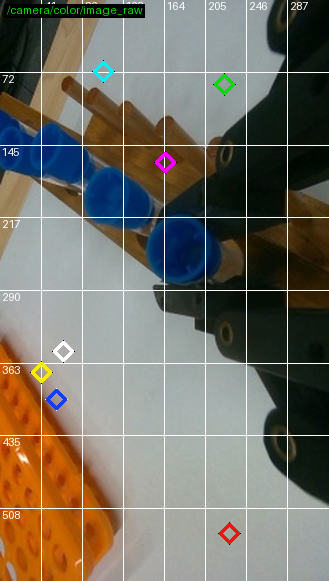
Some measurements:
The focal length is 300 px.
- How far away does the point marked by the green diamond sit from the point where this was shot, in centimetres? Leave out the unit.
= 20.0
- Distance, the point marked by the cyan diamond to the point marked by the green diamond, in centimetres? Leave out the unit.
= 12.6
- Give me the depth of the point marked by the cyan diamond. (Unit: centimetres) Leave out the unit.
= 26.3
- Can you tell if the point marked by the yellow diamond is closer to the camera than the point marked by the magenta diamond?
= no
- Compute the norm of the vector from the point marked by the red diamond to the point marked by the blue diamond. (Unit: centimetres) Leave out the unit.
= 18.3
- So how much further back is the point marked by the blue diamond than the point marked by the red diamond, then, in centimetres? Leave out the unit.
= 9.6
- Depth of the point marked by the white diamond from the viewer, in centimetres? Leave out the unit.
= 28.3
